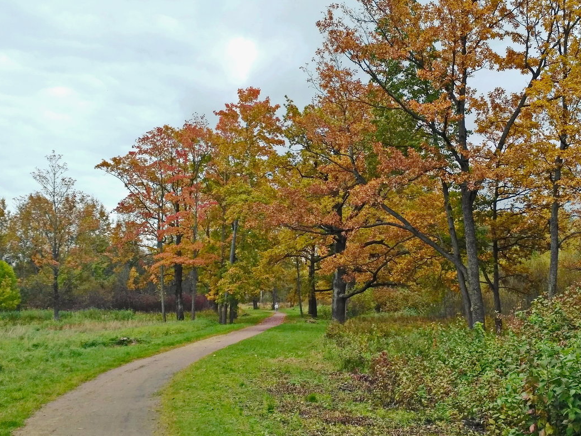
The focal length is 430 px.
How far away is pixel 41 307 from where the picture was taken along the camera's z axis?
41.3 meters

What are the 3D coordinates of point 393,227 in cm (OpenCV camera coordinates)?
(417, 38, 1735)

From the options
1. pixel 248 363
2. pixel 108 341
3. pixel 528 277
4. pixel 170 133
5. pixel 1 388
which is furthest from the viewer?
pixel 170 133

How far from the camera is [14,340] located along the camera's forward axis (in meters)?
14.5

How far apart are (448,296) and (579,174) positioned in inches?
592

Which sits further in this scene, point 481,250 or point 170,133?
point 170,133

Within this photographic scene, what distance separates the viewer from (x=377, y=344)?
1104 cm

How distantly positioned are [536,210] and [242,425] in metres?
13.8

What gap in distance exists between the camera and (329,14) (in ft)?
46.8

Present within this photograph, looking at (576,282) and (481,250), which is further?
(481,250)

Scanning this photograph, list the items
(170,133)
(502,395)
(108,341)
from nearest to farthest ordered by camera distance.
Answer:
(502,395)
(108,341)
(170,133)

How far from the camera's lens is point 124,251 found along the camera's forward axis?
28.6 meters

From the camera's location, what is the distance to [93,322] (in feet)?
83.5

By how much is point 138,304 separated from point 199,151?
19.4 meters

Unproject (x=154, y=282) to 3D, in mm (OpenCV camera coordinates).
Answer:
(-8675, 4139, 27896)

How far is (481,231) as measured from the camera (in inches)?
632

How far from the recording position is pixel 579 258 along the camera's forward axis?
23751 mm

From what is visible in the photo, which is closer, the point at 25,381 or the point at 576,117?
the point at 25,381

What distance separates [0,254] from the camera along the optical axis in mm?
48817

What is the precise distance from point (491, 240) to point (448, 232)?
5.86 ft

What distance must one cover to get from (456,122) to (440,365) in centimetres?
929

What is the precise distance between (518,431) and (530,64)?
494 inches

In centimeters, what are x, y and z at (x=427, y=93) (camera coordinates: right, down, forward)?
(469, -426, 1457)
